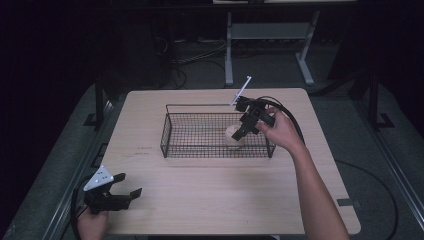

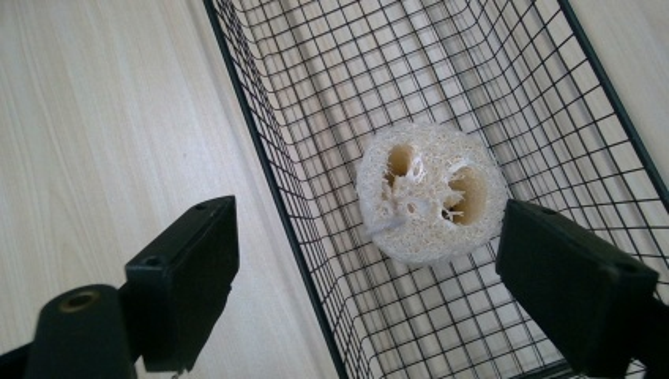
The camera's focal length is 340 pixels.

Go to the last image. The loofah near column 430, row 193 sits 0.139 meters from the camera.
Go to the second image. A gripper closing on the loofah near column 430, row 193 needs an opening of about 0.059 meters.
